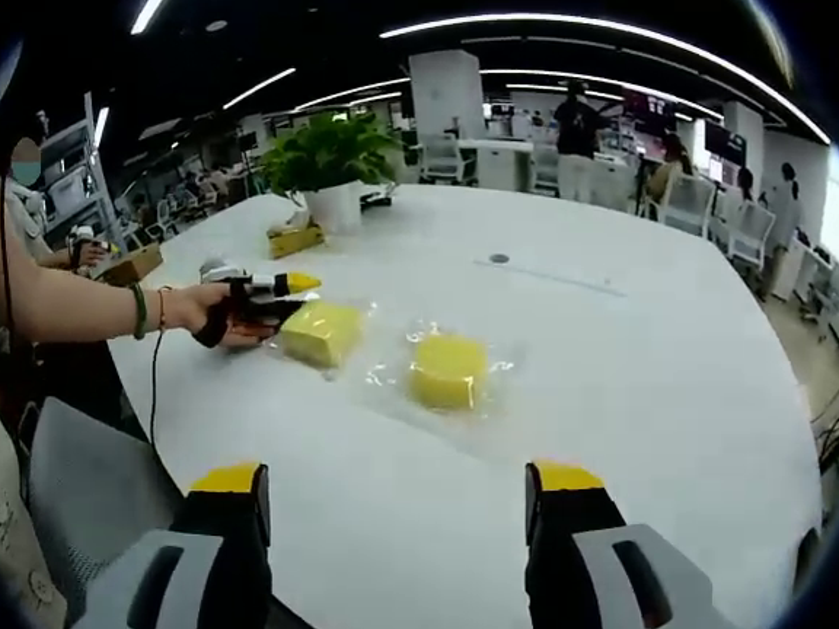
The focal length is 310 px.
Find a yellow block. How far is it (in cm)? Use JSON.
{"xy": [450, 363], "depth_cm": 30.4}
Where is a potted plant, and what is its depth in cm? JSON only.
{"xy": [318, 162], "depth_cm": 61.0}
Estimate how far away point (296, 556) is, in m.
0.196
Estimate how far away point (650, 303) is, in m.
0.393
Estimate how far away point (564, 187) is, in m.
2.267
